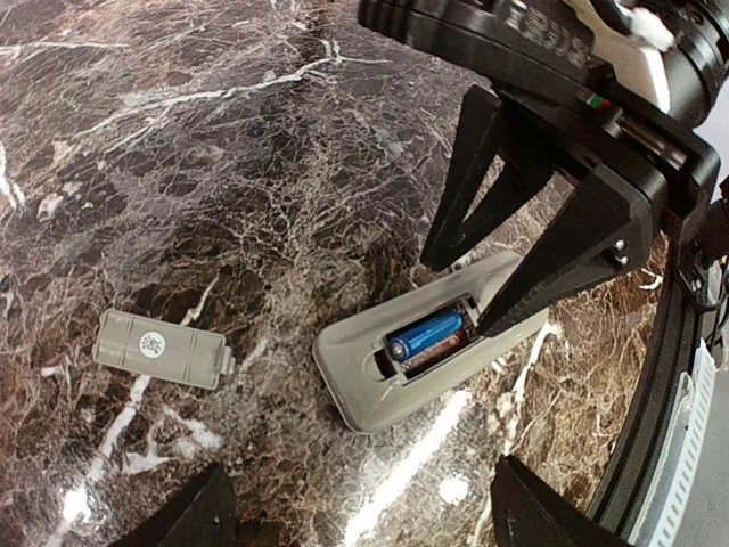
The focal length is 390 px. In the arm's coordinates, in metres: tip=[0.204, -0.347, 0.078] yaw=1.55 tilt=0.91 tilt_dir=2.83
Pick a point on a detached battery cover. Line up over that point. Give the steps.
Detached battery cover: pixel (138, 344)
Where the gripper would land: (308, 468)
Offset right in the image ≈ -0.075 m
Offset up in the image ≈ 0.045 m
Image right, in the arm's axes = (cos(yaw), sin(yaw)) = (cos(1.55), sin(1.55)) = (0.021, 1.000)
Image up, in the arm's axes = (-sin(yaw), cos(yaw)) = (-1.000, 0.021)
Move = offset right * image right + offset up * image up = -0.075 * (0.021, 1.000) + 0.045 * (-1.000, 0.021) = (-0.047, -0.074) m
New position = tip + move = (0.204, -0.347) + (-0.047, -0.074) = (0.157, -0.421) m
Length of the move = sqrt((-0.047)^2 + (-0.074)^2) = 0.088 m
Lined up already (within 0.02 m)? 0.088 >= 0.02, so no
